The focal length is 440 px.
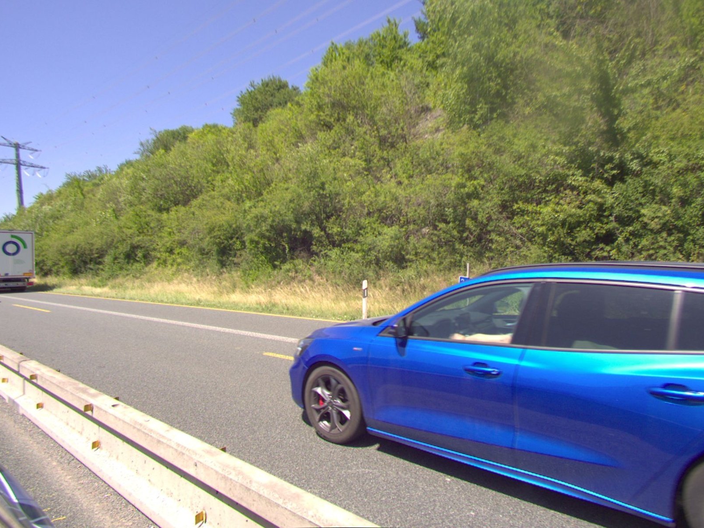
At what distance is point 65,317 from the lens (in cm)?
1387

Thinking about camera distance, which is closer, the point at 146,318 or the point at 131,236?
the point at 146,318

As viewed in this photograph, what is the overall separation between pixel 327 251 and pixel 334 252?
0.29m

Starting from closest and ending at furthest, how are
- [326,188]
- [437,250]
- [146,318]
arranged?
[146,318]
[437,250]
[326,188]

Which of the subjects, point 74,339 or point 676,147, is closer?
point 74,339

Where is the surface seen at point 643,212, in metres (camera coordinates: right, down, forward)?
(6.79, -1.17, 10.23)

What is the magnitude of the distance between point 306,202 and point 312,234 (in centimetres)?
125

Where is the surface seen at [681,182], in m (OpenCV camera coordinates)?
(7.39, -1.79, 9.87)

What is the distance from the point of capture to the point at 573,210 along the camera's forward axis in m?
11.1

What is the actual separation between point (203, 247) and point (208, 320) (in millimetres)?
11123

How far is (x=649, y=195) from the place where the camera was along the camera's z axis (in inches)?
408

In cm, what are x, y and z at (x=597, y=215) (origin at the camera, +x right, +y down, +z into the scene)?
(631, -121, 1129)

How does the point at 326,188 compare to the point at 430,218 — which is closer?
the point at 430,218

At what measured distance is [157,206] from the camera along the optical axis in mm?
30193

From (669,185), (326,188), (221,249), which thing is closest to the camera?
(669,185)

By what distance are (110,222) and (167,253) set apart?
34.0 feet

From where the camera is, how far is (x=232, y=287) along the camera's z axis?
62.6 ft

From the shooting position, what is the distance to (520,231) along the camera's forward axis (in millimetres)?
12633

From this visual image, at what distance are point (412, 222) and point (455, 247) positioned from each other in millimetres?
3255

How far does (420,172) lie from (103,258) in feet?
84.6

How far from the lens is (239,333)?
985cm

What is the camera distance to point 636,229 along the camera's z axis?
34.1ft

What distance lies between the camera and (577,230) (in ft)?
38.4
